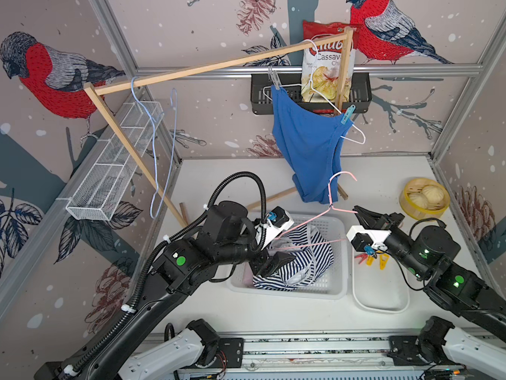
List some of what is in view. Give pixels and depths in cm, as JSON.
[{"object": "grey clothespin", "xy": [277, 83], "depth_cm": 81.7}, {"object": "teal clothespin", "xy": [348, 113], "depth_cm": 70.8}, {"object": "white wire hanger", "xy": [310, 82], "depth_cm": 91.5}, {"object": "cassava chips bag", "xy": [322, 67], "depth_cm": 87.1}, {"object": "wooden clothes rack", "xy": [92, 90], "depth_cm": 53.0}]
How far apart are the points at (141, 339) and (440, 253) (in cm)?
51.9
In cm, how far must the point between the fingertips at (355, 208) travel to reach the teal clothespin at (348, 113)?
24.7
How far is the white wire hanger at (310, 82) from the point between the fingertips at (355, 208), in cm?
47.7
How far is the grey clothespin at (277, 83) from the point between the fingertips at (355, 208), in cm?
43.6
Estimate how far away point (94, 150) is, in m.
0.751
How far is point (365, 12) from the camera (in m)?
0.844
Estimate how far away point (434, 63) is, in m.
0.965
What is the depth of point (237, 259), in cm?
53.9
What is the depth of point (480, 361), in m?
0.566
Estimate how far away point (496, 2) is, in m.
0.802
